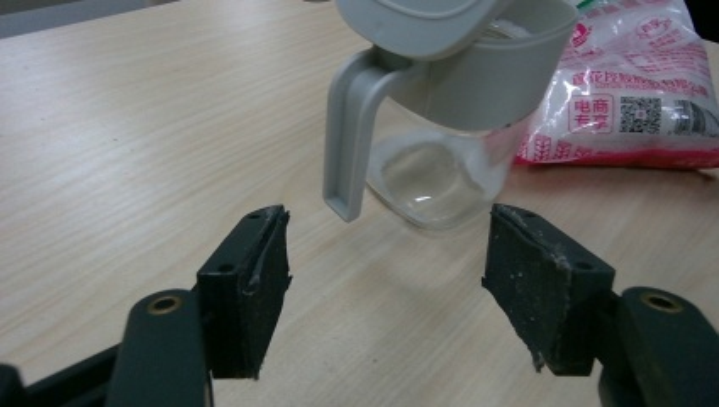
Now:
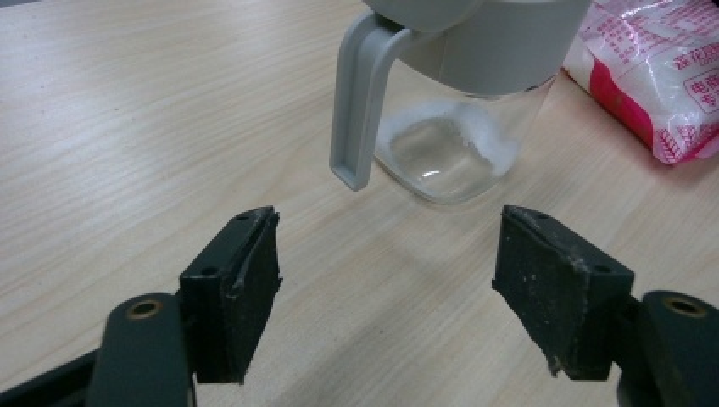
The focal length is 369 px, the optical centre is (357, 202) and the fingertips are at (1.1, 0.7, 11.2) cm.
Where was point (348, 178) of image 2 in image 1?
[340, 209]
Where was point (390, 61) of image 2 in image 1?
[379, 101]
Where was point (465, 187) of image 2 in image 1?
[456, 212]
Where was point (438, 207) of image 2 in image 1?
[429, 233]
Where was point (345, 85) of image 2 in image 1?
[335, 122]
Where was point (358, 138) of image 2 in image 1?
[349, 170]
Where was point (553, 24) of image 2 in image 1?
[531, 66]
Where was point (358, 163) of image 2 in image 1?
[350, 194]
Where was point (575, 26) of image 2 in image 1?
[551, 66]
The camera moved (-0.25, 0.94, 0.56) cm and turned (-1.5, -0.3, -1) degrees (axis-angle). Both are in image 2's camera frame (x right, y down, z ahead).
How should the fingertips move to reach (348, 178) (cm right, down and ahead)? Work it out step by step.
Match in image 1: (340, 209)
Lens distortion: small
Without the rotation = (340, 209) rotated by (1.5, 0.3, 1) degrees = (342, 199)
Shift in y = 199 - 178 = 21 px
Pixels from centre = 199 - 202 = -3 px
Depth = (focal length * move down - pixels from centre * move ahead) / shift = (369 * 0.94 - (-3) * 0.56) / 21 = (346.86 - (-1.68)) / 21 = 348.54 / 21 = 16.6 cm
Right of the camera = (x - centre x) * depth / focal length = (348 - 357) * 16.6 / 369 = -0.4 cm
Down from the camera = (y - centre y) * depth / focal length = (178 - 202) * 16.6 / 369 = -1.1 cm
Offset = (right, down, depth) - fingertips = (-0.4, -1.1, 16.6) - (1.1, 0.7, 11.2) = (-1.5, -1.8, 5.4) cm
Is that point where the fingertips would close? no
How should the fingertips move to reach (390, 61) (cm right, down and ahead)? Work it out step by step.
Match in image 1: (379, 101)
Lens distortion: small
Without the rotation = (379, 101) rotated by (1.5, 0.3, 1) degrees = (383, 91)
Shift in y = 91 - 61 = 30 px
Pixels from centre = 91 - 202 = -111 px
Depth = (focal length * move down - pixels from centre * move ahead) / shift = (369 * 0.94 - (-111) * 0.56) / 30 = (346.86 - (-62.16)) / 30 = 409.02 / 30 = 13.6 cm
Right of the camera = (x - centre x) * depth / focal length = (390 - 357) * 13.6 / 369 = 1.2 cm
Down from the camera = (y - centre y) * depth / focal length = (61 - 202) * 13.6 / 369 = -5.2 cm
Offset = (right, down, depth) - fingertips = (1.2, -5.2, 13.6) - (1.1, 0.7, 11.2) = (0.1, -5.9, 2.4) cm
Is that point where the fingertips would close? no
